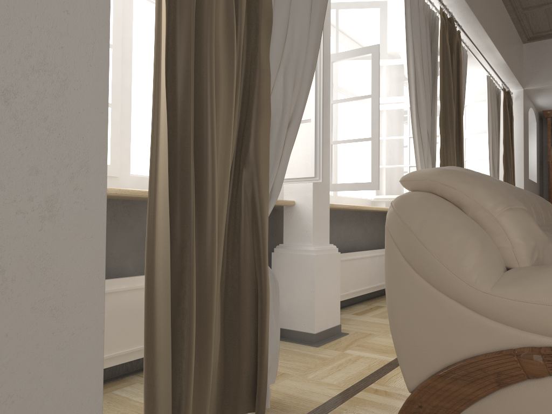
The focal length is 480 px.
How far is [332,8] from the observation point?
11.0 feet

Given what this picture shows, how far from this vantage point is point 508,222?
157cm

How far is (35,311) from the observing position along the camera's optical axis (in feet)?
2.86

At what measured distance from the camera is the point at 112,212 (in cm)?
206

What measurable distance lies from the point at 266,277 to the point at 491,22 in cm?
379

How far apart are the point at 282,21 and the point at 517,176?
16.2 ft

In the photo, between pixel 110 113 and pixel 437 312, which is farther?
pixel 110 113

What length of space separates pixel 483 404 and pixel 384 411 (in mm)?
385

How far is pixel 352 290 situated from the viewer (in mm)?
3704

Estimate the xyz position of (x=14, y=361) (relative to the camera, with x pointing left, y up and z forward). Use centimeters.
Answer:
(46, -27, 84)

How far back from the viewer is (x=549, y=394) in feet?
4.45

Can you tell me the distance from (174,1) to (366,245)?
3.18m

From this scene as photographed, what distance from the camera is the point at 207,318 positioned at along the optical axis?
1.33 metres

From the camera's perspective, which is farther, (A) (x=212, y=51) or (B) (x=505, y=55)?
(B) (x=505, y=55)

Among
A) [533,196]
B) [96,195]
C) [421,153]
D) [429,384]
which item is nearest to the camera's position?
[96,195]

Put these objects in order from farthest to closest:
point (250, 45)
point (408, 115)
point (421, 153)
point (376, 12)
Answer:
point (408, 115), point (376, 12), point (421, 153), point (250, 45)

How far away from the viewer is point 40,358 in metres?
0.88

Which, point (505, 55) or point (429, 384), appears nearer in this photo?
point (429, 384)

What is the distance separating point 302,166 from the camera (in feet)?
9.10

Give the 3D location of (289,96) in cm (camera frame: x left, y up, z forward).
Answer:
(-5, 43, 186)

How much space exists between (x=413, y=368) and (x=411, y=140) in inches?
131

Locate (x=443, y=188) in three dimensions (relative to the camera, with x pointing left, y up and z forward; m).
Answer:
(-0.60, 0.07, 1.70)

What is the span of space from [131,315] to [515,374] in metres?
1.44
